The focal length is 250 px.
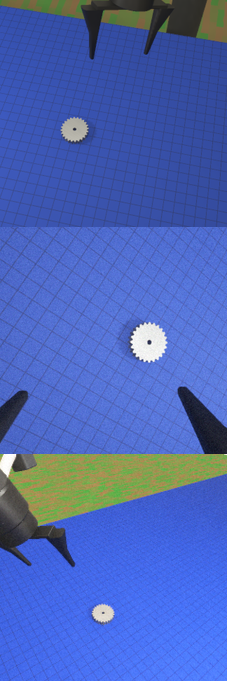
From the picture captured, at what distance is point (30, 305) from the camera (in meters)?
0.274

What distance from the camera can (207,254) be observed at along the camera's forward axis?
0.347 meters

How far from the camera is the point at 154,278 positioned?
12.64 inches

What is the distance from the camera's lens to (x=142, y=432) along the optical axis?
1.021ft

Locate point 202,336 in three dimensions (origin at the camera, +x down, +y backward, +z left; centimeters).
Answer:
(-0.6, -34.1, -12.1)

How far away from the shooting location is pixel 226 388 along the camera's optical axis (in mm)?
352

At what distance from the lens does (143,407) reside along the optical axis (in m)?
0.313

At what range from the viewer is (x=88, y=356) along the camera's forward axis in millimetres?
292

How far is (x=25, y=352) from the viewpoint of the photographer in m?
0.272

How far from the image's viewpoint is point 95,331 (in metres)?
0.296
